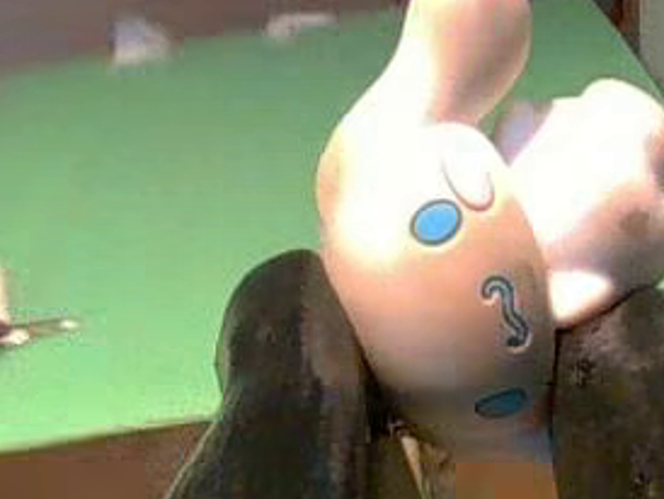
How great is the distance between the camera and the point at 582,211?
82 mm

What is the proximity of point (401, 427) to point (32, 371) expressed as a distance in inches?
14.64

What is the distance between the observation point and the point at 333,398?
72 millimetres

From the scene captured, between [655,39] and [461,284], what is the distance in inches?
20.44

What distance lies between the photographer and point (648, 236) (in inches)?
3.28

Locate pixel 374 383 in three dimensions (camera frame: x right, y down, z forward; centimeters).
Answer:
(0.4, 1.2, 8.5)

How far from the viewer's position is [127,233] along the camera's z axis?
0.512 m

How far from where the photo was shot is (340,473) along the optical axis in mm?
67

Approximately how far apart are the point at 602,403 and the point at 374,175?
26 millimetres

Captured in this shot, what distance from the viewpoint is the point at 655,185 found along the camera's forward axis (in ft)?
0.276

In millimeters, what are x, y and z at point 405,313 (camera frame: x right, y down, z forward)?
(6, 5, 80)

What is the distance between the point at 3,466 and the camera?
1.322 ft

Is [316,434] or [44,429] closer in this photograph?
[316,434]

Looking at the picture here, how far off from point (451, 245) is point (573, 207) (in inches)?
0.46

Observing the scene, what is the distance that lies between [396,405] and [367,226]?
0.016 metres

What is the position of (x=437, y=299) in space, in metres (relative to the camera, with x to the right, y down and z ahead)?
(0.009, 0.004, 0.079)

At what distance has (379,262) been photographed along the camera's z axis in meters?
0.080

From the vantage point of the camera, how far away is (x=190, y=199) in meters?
0.528

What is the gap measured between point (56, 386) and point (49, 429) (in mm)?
27
